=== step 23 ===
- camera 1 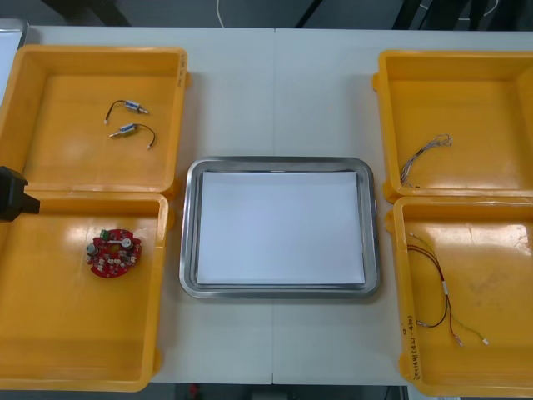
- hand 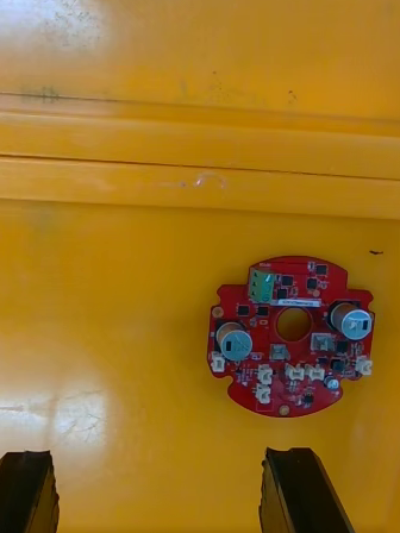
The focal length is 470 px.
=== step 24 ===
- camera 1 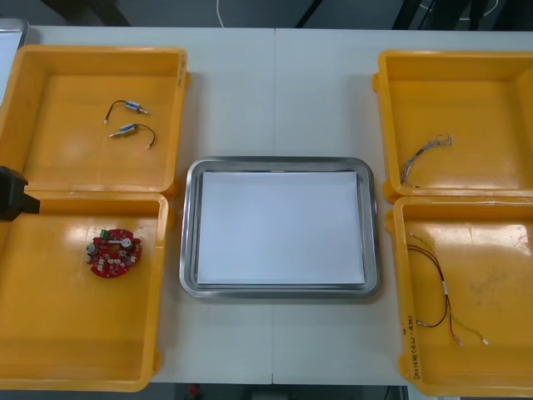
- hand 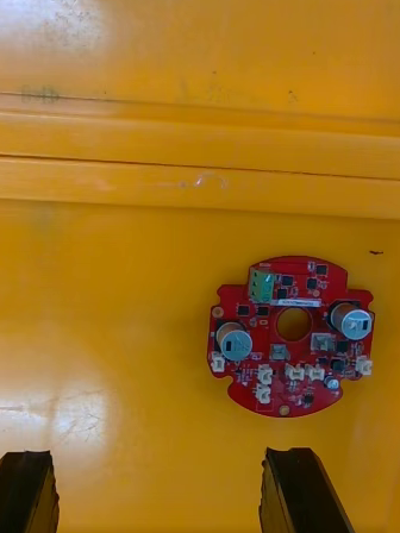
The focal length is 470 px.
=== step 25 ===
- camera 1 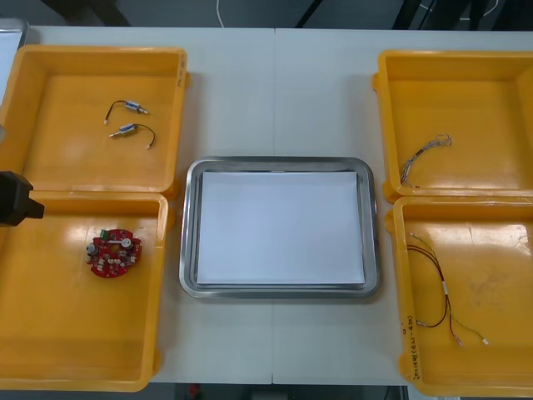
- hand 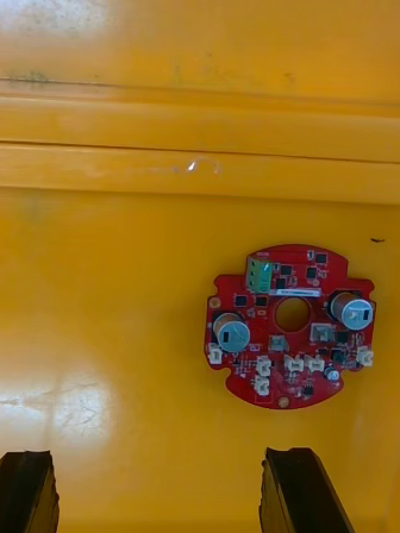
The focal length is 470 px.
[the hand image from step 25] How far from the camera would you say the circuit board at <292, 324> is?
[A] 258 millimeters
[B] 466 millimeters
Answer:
[A]
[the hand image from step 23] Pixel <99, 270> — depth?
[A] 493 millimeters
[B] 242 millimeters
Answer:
[B]
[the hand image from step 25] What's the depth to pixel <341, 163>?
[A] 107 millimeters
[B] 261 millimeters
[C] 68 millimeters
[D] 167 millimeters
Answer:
[D]
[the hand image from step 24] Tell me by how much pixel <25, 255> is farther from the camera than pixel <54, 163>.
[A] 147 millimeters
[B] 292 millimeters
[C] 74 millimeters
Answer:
[C]
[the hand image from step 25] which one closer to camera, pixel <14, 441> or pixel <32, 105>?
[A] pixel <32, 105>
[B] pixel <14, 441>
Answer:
[A]
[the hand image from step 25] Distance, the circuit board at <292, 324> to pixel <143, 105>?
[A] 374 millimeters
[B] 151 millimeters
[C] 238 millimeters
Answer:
[B]
